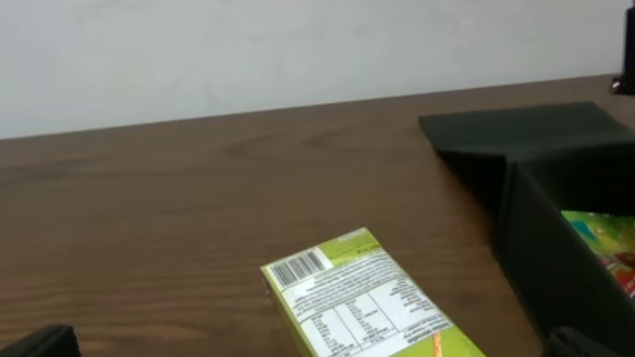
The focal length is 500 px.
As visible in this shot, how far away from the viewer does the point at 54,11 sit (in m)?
0.537

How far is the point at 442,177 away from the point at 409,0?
227 millimetres

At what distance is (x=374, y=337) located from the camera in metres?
0.270

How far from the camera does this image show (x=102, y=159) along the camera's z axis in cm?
53.9

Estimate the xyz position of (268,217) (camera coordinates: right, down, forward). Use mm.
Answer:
(-42, 33, 422)

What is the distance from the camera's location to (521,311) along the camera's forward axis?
317mm

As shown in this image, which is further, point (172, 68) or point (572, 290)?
point (172, 68)

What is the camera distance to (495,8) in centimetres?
57.7

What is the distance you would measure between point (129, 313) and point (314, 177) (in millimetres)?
205

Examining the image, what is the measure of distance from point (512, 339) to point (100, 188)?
1.277 ft

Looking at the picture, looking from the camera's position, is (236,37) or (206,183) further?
(236,37)

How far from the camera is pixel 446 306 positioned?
12.81 inches

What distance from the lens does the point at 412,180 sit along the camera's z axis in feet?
1.493

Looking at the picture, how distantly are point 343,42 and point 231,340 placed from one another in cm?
38.4

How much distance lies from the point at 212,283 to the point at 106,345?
79 millimetres

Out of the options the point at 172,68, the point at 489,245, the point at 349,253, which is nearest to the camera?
the point at 349,253

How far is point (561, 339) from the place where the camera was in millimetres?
89

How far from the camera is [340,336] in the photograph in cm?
27.3

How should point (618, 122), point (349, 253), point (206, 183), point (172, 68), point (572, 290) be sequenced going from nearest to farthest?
point (572, 290) < point (349, 253) < point (206, 183) < point (618, 122) < point (172, 68)

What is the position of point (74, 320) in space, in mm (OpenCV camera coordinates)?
(-167, 98, 338)

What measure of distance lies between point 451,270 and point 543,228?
87 mm

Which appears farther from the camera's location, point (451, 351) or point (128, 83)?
point (128, 83)

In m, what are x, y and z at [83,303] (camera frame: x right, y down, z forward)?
(-0.167, 0.089, 0.351)
